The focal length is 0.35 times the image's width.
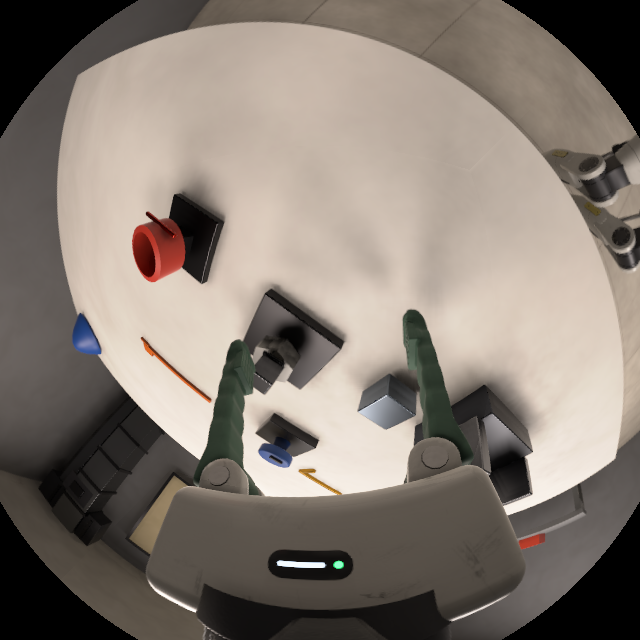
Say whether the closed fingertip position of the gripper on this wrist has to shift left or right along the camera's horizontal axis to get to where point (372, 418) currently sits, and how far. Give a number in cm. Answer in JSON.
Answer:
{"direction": "right", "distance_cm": 5.8}

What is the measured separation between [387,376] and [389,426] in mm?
65

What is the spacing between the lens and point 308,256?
0.205 metres

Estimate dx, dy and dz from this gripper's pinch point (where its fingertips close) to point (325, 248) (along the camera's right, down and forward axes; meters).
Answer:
(0.001, -0.084, 0.020)

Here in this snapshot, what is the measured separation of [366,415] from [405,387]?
0.056 meters

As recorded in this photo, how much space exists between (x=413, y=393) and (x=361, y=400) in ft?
0.210

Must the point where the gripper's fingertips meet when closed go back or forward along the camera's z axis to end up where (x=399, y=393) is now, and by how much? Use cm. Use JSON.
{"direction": "forward", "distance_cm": 5.0}

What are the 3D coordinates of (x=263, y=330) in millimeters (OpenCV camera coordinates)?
(-66, 12, 252)

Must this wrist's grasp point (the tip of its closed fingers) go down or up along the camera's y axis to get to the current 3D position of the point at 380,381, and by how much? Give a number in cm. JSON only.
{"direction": "down", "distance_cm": 5.4}

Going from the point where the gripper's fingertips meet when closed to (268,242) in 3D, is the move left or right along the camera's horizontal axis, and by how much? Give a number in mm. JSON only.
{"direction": "left", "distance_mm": 56}

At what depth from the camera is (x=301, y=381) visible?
0.275 meters

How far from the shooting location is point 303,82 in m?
0.115

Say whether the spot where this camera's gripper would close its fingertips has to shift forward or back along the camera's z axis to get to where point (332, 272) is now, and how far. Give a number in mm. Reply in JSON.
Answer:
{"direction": "forward", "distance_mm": 30}

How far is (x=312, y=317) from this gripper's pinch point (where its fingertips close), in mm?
67

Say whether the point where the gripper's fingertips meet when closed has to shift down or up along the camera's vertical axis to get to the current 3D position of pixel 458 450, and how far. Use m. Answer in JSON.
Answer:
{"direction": "down", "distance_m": 0.028}

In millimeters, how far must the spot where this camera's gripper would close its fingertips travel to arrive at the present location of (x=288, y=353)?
64

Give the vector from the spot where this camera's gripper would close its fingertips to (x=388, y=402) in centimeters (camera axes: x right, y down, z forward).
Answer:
(6.9, 7.0, 4.3)

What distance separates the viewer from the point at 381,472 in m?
0.380

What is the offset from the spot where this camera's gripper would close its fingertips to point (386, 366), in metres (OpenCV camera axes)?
(0.071, 0.035, 0.064)

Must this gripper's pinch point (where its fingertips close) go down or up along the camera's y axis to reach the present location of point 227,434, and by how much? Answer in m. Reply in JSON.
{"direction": "down", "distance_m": 0.035}
